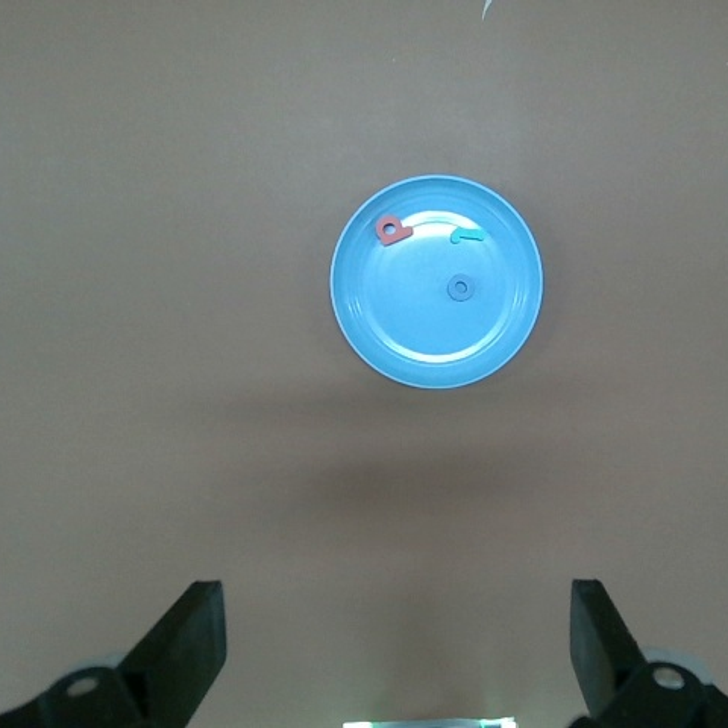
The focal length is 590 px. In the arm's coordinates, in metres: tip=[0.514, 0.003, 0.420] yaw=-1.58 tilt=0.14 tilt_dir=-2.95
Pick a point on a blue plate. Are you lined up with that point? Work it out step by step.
Blue plate: pixel (437, 272)
Spot straight below the gripper: (413, 337)
Error right in the picture ≈ 0.024 m
Error up in the picture ≈ 0.062 m
Picture right, in the arm's axes = (cos(yaw), sin(yaw)) = (cos(-1.58), sin(-1.58)) = (-0.009, -1.000)
Picture up, in the arm's axes = (-sin(yaw), cos(yaw)) = (1.000, -0.009)
Move = error right * picture right + error up * picture up = 0.024 * (-0.009, -1.000) + 0.062 * (1.000, -0.009) = (0.062, -0.025) m
New position = tip + move = (0.514, 0.003) + (0.062, -0.025) = (0.576, -0.022) m
Length of the move = sqrt(0.062^2 + (-0.025)^2) = 0.067 m
Lined up (within 0.02 m)? 0.067 >= 0.02, so no
